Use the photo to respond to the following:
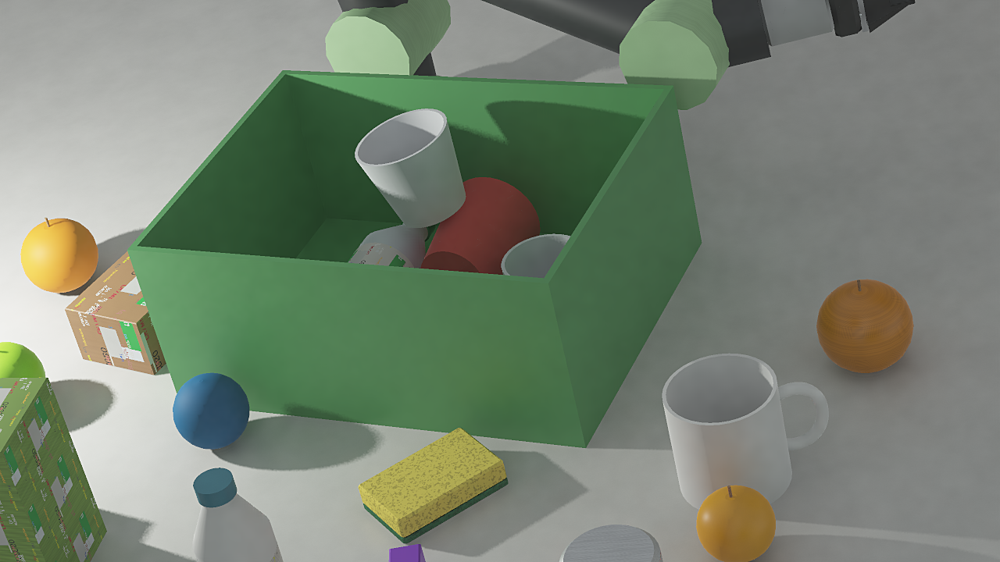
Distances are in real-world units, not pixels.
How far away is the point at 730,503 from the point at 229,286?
0.495 meters

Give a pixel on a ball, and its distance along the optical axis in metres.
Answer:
(211, 410), 2.036 metres

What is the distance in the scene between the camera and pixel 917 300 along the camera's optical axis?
6.742 ft

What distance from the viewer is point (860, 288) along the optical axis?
195.5 centimetres

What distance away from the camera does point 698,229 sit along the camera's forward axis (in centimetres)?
218.3

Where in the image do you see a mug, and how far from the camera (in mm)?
(738, 441), 1830 mm

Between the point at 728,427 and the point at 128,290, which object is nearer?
the point at 728,427

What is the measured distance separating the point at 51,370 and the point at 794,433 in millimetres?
727

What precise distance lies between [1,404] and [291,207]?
0.469 m

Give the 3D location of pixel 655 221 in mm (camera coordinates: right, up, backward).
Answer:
(137, 52, -2084)

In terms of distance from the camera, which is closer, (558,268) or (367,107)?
(558,268)

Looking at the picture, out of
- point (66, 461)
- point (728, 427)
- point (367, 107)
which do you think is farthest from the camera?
point (367, 107)

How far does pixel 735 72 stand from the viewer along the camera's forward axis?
2435mm

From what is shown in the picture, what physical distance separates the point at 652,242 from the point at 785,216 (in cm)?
17.9

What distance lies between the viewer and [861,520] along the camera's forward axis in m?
1.837

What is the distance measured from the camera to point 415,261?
2.175 meters

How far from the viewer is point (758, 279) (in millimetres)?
2127

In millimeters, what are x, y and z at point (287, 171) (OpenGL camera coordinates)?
(-204, 105, -2277)

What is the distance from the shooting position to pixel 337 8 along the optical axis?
273.1 cm
